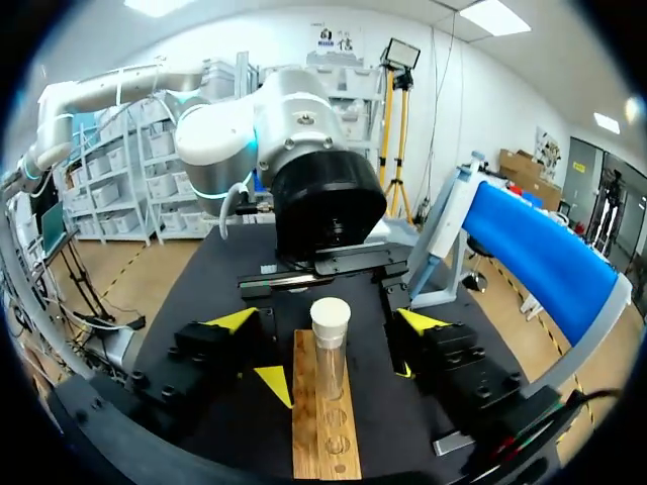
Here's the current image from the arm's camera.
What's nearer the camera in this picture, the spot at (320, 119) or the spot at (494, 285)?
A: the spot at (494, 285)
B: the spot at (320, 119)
B
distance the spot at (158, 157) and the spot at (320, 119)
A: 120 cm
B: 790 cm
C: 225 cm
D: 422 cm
C
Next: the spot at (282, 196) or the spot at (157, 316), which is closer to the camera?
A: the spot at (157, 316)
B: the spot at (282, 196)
B
